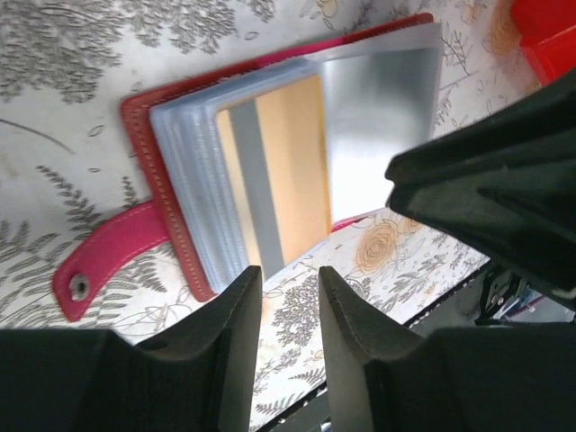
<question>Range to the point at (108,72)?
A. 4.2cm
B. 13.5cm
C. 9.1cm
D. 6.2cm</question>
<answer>B.</answer>
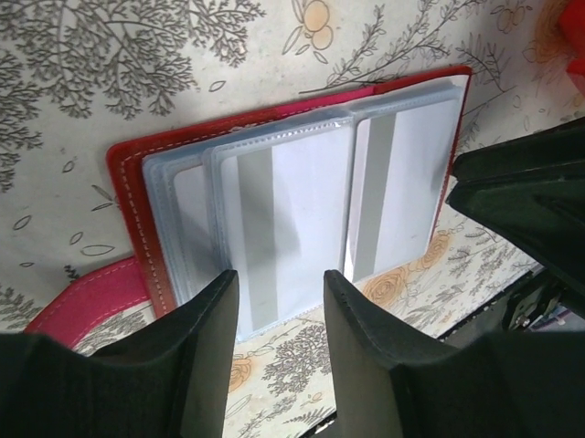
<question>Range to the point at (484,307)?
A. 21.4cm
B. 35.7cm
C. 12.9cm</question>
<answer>B.</answer>
